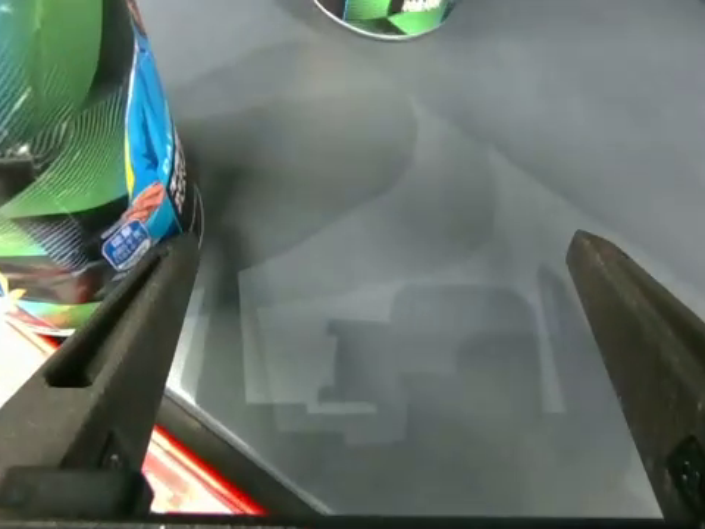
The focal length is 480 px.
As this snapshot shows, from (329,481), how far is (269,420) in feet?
0.076

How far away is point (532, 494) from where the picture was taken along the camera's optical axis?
14.0 cm

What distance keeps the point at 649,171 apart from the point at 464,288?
104 mm

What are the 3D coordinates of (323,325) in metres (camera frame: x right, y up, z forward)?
(-0.009, -0.019, 0.148)

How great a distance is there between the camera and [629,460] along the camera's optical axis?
150 mm

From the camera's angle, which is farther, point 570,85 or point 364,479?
point 570,85

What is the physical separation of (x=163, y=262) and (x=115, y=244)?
13mm

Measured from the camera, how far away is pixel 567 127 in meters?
0.201

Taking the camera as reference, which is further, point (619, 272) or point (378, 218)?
point (378, 218)

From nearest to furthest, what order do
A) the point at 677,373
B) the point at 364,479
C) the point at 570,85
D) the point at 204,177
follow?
the point at 677,373 < the point at 364,479 < the point at 204,177 < the point at 570,85

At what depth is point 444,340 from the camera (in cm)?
15.4

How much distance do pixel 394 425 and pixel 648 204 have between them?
138 millimetres

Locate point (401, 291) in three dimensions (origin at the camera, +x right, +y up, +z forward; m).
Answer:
(0.016, -0.009, 0.158)

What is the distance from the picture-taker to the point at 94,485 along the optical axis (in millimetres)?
63

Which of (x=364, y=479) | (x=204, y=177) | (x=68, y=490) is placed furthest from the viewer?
(x=204, y=177)

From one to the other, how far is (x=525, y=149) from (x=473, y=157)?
2.3cm

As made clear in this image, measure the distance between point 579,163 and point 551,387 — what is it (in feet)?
0.307

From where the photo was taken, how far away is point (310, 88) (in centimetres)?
18.5

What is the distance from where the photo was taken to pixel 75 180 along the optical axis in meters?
0.093

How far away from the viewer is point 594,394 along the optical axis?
15.7cm

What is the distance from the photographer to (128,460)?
0.084 m

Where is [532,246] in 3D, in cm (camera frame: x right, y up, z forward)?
(6.5, 0.6, 17.5)

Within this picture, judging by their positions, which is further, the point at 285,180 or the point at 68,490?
the point at 285,180
